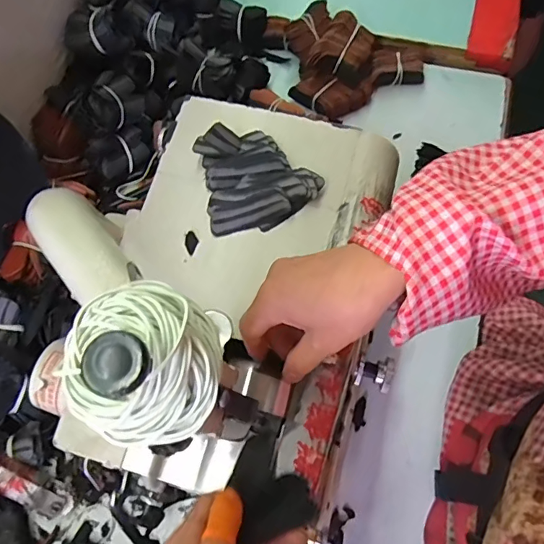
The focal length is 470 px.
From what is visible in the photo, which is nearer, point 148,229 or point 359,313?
point 359,313

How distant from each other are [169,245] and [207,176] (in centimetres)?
7.2

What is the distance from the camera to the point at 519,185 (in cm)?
28.9

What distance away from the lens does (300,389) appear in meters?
0.38

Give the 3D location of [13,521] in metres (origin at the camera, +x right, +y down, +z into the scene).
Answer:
(-0.256, 0.247, 0.469)

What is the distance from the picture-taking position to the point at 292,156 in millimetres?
437

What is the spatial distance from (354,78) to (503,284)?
360 mm

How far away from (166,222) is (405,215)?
0.23 m

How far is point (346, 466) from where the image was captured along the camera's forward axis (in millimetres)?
489

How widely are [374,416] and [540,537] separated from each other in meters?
0.24

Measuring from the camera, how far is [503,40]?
62.6 centimetres

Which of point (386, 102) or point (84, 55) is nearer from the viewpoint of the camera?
point (84, 55)

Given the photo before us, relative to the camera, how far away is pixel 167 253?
16.47 inches

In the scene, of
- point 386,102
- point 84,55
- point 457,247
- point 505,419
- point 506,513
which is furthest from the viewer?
point 386,102

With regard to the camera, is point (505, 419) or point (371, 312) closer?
point (371, 312)

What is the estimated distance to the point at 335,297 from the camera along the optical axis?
30.0 cm

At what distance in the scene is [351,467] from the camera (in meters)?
0.49

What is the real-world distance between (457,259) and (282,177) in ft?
0.62

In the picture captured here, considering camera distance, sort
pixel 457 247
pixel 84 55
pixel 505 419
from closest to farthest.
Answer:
pixel 457 247, pixel 505 419, pixel 84 55

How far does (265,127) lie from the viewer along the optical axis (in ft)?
1.46

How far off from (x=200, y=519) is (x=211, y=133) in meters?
0.31

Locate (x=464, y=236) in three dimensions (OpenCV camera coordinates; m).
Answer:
(0.111, -0.020, 0.272)

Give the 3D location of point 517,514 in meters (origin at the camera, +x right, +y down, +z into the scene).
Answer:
(0.153, 0.151, 0.295)
